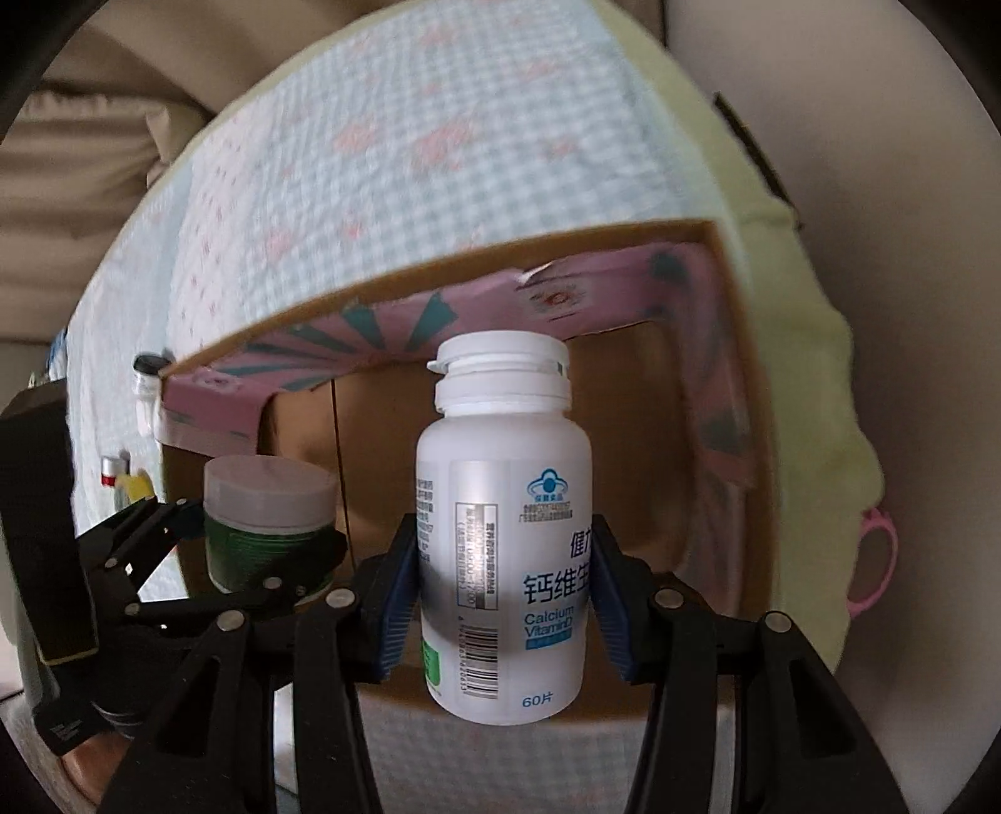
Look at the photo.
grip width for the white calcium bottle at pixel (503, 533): 5 cm.
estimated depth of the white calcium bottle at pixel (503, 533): 9 cm.
